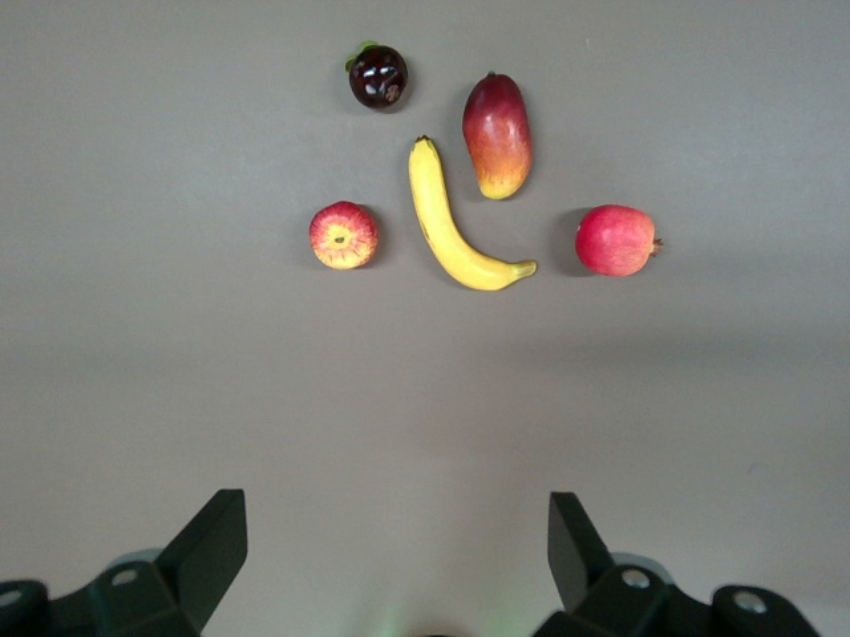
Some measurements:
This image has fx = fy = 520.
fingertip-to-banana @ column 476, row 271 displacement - right: 6.1 cm / up: 8.5 cm / forward: 40.9 cm
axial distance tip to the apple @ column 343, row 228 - 38.4 cm
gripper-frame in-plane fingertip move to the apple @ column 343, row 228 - left: 8.0 cm / up: 12.8 cm
